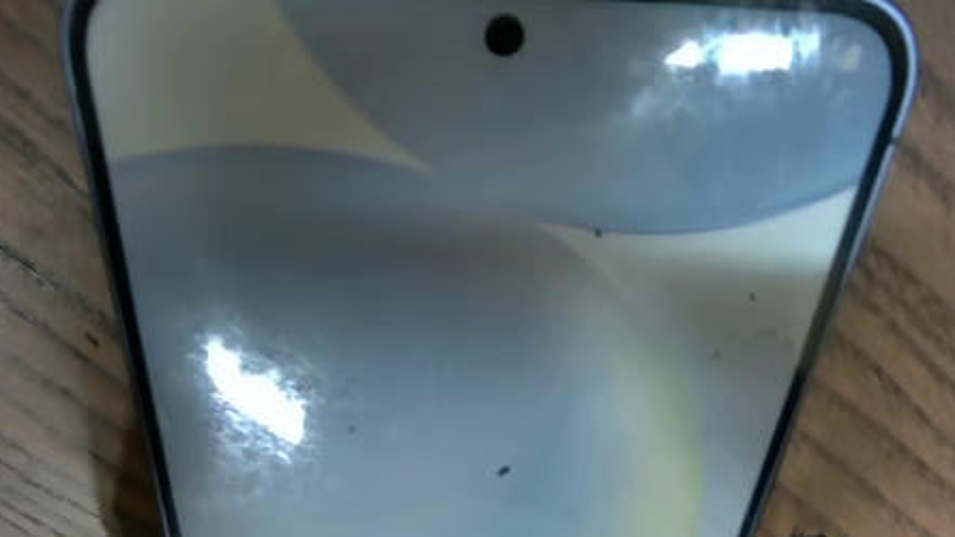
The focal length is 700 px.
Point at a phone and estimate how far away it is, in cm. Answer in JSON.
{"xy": [488, 185], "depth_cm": 6.8}
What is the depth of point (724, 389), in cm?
8.2
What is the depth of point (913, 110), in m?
0.076
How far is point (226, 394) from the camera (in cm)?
7.9
